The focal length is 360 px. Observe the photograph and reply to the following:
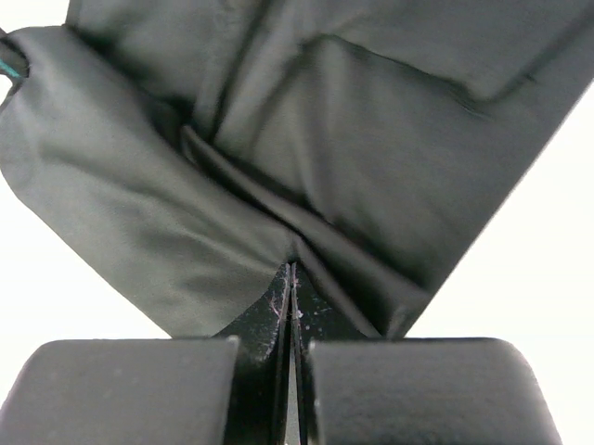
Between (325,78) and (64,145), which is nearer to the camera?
(325,78)

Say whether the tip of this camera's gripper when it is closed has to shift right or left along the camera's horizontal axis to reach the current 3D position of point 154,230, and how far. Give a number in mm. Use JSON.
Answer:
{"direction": "left", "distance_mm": 65}

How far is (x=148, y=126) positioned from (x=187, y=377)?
15.4cm

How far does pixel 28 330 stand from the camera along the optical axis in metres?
0.272

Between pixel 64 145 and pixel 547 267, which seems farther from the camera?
pixel 64 145

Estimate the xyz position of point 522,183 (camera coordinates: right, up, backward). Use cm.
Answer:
(7.3, 1.3, -11.6)

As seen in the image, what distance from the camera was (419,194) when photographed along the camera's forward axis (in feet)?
0.440

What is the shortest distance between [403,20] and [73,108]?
153 mm

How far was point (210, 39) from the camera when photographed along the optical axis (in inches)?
6.15

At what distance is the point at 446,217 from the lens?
13.1 cm

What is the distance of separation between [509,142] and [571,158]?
20 millimetres

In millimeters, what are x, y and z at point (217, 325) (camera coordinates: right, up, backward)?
(-36, -48, -168)

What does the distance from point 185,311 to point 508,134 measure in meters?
0.154

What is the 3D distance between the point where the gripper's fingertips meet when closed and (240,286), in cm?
2.6

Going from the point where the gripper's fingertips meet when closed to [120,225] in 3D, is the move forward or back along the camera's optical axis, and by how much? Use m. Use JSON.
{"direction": "forward", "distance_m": 0.030}

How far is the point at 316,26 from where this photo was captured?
5.29 inches

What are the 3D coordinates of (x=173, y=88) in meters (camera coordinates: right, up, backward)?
(-0.058, 0.064, -0.170)

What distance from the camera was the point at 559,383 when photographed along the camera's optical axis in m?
0.121

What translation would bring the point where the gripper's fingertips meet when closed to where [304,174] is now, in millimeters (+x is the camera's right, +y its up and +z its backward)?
(6, 41, 0)

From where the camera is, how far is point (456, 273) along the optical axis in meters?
0.130

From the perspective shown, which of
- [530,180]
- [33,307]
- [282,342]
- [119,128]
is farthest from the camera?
[33,307]

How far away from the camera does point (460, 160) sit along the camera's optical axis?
0.425 ft

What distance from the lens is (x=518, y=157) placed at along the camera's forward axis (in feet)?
0.401

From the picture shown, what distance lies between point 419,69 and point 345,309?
9.3 cm

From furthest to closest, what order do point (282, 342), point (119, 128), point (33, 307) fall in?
point (33, 307), point (119, 128), point (282, 342)

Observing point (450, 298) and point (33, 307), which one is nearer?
point (450, 298)

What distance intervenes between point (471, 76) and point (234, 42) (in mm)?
93
